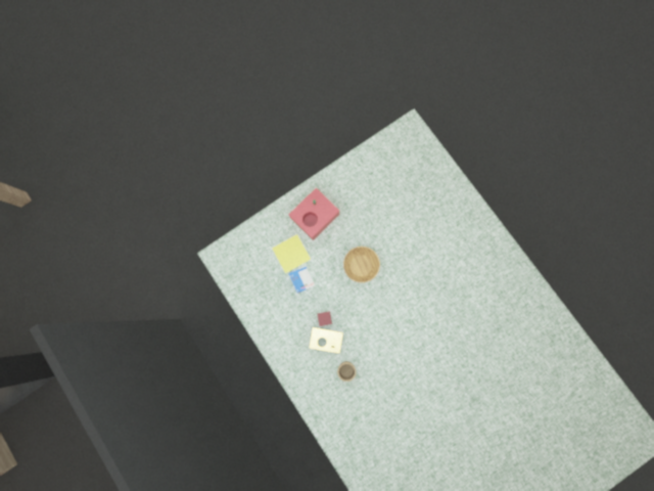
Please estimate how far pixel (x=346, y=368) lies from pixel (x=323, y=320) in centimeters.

14.0

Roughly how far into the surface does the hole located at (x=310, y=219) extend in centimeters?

3.8

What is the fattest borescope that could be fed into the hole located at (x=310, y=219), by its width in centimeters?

4.1

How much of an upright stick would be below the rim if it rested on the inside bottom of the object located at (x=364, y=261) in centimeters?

3.2

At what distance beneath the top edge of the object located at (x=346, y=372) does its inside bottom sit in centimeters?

4.3

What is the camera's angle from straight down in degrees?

9

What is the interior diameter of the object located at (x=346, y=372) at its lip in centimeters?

3.9

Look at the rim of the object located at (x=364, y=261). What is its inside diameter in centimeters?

9.1

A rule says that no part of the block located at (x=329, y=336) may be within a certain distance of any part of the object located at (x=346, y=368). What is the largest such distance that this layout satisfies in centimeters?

2.4

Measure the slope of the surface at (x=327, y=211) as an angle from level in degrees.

1

